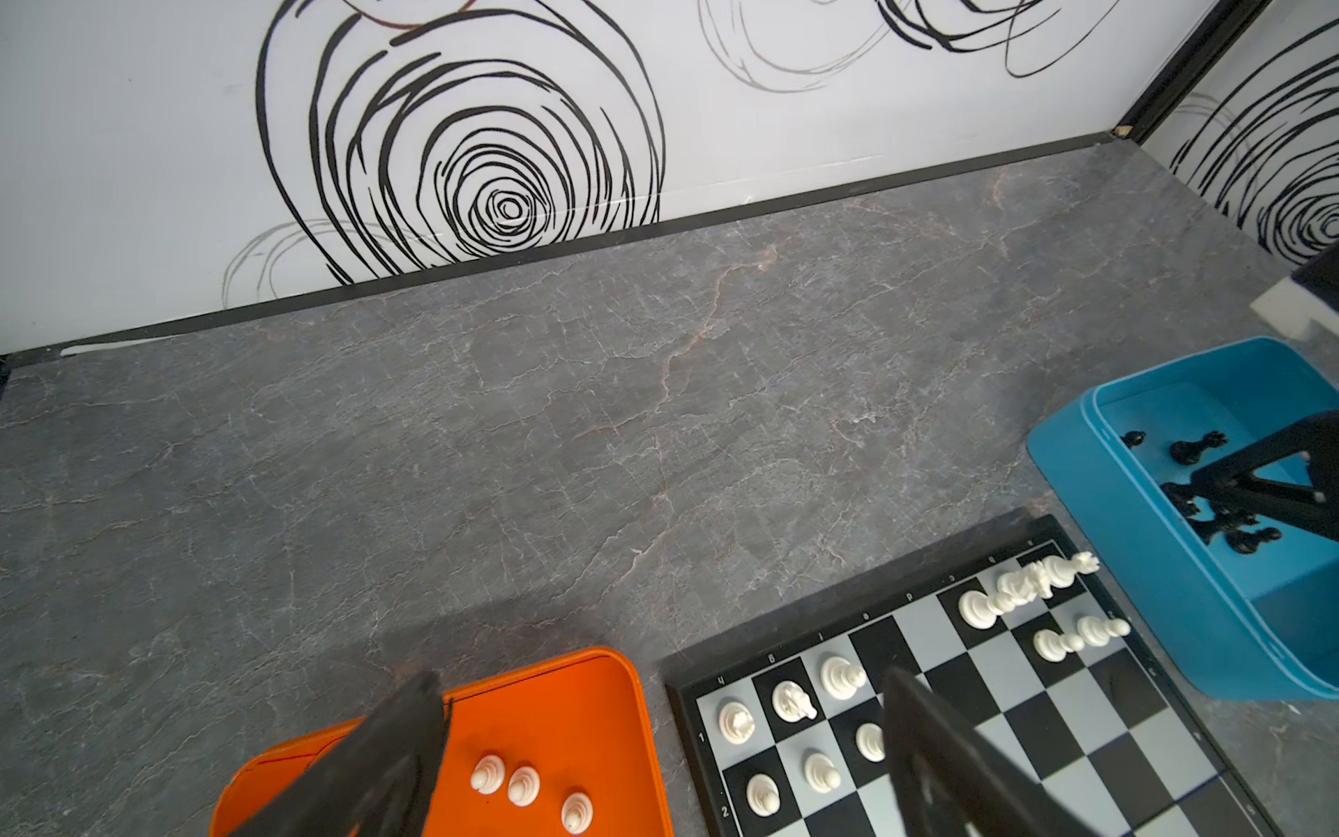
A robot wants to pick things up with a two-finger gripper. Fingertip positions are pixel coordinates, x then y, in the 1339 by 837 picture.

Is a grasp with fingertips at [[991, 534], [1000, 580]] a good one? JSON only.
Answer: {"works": false, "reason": "misses"}

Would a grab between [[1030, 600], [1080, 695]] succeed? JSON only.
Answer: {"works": false, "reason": "blocked"}

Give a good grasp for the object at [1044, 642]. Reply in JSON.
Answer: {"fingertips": [[1044, 620], [1056, 670]]}

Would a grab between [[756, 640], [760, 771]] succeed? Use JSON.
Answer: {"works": false, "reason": "slips"}

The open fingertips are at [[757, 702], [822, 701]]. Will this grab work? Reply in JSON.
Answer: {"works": true}

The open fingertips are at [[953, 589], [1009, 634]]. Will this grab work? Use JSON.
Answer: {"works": true}

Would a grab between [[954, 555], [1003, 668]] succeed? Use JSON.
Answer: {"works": true}

